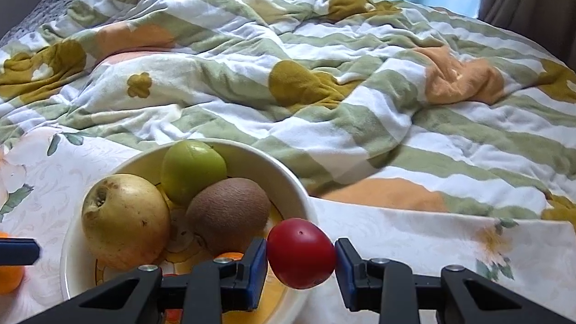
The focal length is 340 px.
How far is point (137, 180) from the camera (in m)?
0.23
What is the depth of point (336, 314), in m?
0.22
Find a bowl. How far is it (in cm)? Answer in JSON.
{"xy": [81, 272], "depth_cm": 21.6}
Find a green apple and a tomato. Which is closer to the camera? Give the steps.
Green apple: pixel (192, 167), depth ≈ 24.8 cm
Tomato: pixel (302, 258), depth ≈ 12.3 cm
Depths: 12.3 < 24.8
Closer: tomato
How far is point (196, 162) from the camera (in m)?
0.25
